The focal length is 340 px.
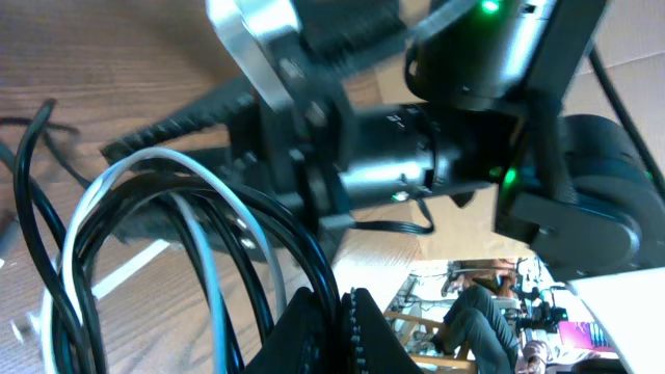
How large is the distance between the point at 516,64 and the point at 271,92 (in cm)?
10.5

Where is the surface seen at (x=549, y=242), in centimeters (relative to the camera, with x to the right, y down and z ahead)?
(10.4, 2.7, 16.3)

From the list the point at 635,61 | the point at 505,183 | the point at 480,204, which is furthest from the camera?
the point at 480,204

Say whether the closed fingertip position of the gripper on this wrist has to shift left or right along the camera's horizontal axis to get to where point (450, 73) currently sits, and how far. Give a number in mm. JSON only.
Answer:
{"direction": "right", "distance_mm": 54}

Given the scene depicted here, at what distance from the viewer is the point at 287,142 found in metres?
0.144

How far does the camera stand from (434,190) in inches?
7.23

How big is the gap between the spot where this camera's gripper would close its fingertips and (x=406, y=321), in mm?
2498

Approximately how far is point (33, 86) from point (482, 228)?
2.966ft

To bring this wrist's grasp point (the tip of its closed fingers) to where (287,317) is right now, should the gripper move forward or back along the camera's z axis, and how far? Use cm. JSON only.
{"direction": "back", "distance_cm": 2.2}

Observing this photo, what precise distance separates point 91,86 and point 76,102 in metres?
0.024

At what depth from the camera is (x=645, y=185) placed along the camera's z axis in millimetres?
152

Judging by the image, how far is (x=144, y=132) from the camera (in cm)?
16.3

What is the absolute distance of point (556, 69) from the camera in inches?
5.52

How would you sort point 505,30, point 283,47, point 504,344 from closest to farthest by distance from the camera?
point 283,47 → point 505,30 → point 504,344

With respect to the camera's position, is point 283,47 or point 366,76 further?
point 366,76

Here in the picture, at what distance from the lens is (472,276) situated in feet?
11.574

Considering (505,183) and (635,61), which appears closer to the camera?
(505,183)

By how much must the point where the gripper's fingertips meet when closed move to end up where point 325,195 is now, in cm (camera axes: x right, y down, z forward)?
(-0.3, -3.0, 4.3)

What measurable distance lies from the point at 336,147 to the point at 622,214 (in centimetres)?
13.4

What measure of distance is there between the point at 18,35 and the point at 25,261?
7.74 inches

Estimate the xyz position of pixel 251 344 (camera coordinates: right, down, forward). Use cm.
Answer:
(-11.2, 21.2, 45.5)

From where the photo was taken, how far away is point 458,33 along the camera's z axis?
5.74 inches

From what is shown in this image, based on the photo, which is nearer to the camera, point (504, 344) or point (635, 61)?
point (635, 61)

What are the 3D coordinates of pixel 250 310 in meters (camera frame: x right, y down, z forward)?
(-0.115, 0.168, 0.461)

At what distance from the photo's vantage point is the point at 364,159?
0.538ft

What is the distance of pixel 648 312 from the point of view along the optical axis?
17.9cm

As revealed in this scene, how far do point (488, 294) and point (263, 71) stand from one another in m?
2.074
